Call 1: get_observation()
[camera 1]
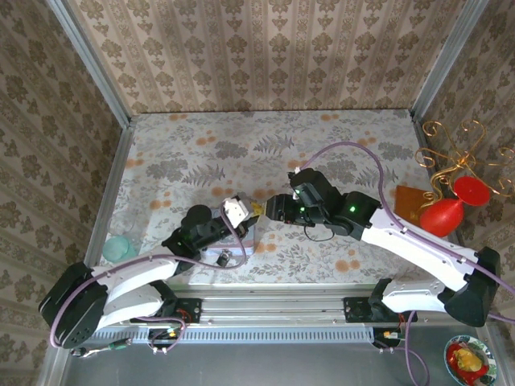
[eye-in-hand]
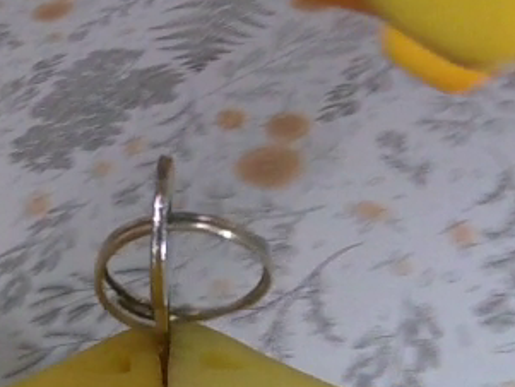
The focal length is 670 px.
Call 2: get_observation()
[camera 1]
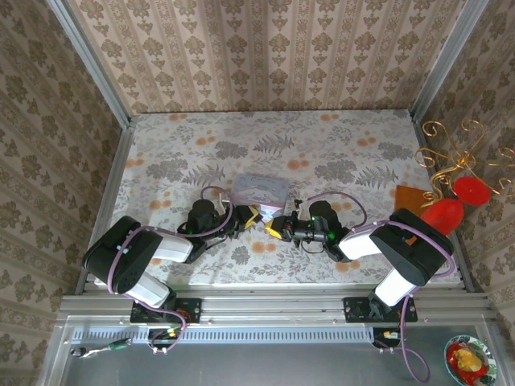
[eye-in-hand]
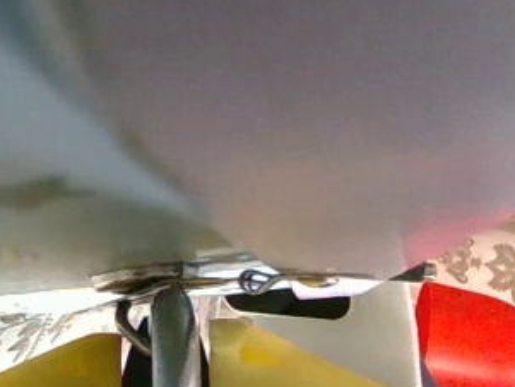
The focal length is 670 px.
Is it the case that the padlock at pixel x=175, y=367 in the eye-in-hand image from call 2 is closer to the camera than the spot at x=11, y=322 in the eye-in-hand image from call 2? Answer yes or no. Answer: yes
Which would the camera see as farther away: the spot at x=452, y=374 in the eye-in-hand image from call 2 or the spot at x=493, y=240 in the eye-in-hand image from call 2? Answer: Comparing how far the spot at x=452, y=374 in the eye-in-hand image from call 2 and the spot at x=493, y=240 in the eye-in-hand image from call 2 are from the camera, the farther is the spot at x=493, y=240 in the eye-in-hand image from call 2.
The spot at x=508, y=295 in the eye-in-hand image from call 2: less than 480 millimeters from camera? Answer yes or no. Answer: no
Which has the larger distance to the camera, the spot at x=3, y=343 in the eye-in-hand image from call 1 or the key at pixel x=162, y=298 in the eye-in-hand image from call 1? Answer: Of the spot at x=3, y=343 in the eye-in-hand image from call 1 and the key at pixel x=162, y=298 in the eye-in-hand image from call 1, the one sitting further away is the spot at x=3, y=343 in the eye-in-hand image from call 1.
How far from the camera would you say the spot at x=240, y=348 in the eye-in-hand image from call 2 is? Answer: The spot at x=240, y=348 in the eye-in-hand image from call 2 is at a depth of 86 millimeters.
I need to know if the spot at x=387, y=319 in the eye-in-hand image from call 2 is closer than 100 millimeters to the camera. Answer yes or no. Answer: no
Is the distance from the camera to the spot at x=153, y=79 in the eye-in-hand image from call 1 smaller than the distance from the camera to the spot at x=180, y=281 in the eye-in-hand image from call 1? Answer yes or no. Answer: no
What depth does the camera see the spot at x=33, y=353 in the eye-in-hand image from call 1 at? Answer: The distance from the camera to the spot at x=33, y=353 in the eye-in-hand image from call 1 is 316 millimeters.
